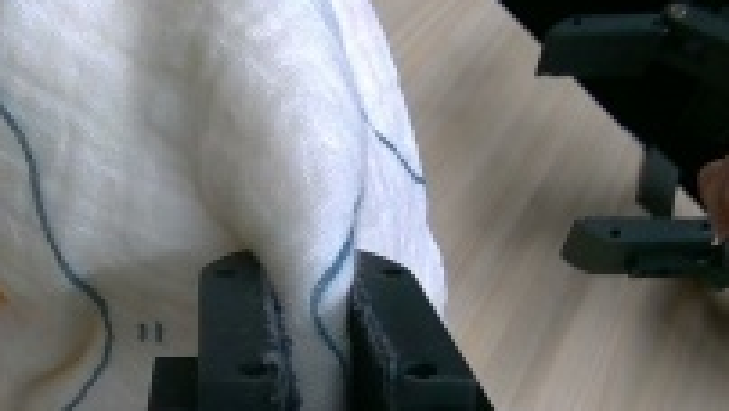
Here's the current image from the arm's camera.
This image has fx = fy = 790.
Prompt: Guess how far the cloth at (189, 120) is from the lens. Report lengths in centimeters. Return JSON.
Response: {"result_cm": 10.0}

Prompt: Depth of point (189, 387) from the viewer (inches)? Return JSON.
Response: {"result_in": 3.4}

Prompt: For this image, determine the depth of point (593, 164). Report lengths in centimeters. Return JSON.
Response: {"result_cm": 39.0}

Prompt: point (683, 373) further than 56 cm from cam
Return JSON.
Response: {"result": false}

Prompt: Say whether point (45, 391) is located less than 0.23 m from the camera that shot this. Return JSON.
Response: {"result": true}

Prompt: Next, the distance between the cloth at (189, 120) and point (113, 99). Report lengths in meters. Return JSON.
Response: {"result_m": 0.013}

